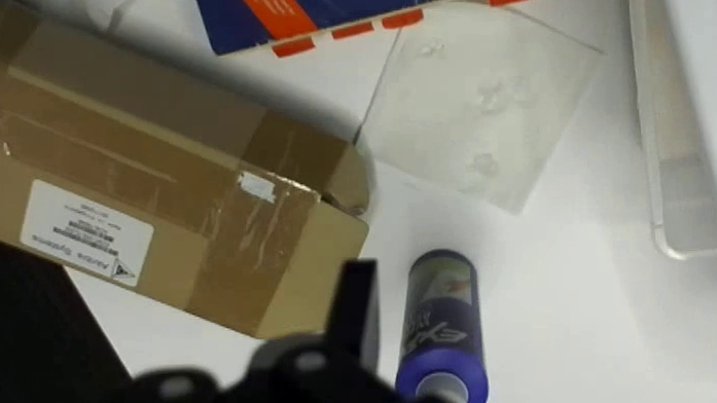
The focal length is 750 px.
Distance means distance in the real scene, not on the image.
pixel (126,43) → pixel (508,263) length: 296 millimeters.
cardboard carton position in the image: (113,169)
farther from lens, pixel (82,122) or pixel (671,21): Pixel (82,122).
